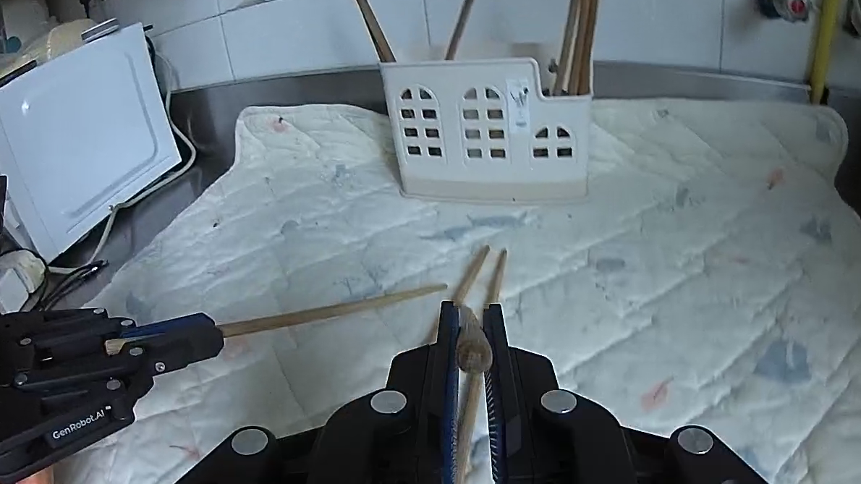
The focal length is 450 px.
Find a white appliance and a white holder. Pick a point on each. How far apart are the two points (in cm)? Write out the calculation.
White appliance: pixel (90, 112), depth ≈ 43.7 cm
White holder: pixel (480, 132), depth ≈ 40.2 cm
Gap across the image ≈ 53.0 cm
Depth gap = 43.7 - 40.2 = 3.5 cm
Total distance = √(gap across the image² + depth gap²) = √(53.0² + 3.5²) = 53.1 cm
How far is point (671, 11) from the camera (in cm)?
39.9
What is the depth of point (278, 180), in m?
0.524
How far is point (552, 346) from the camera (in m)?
0.273
